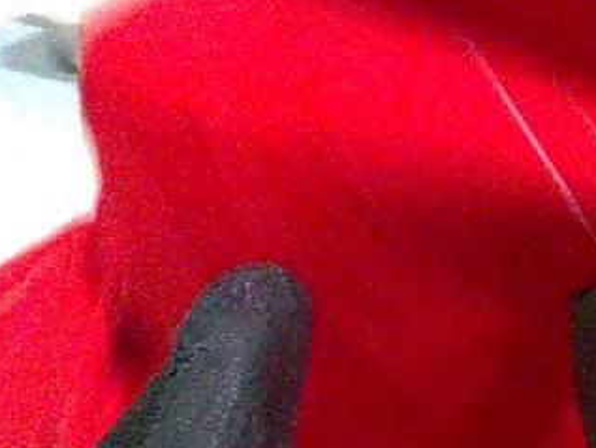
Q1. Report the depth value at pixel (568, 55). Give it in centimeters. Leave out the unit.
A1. 8.9

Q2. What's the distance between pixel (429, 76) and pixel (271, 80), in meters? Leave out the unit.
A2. 0.024

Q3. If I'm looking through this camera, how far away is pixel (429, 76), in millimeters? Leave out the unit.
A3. 98

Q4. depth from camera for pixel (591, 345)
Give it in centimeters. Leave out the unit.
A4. 8.5

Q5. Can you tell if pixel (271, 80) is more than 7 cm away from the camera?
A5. Yes

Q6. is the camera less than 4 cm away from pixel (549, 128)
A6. No

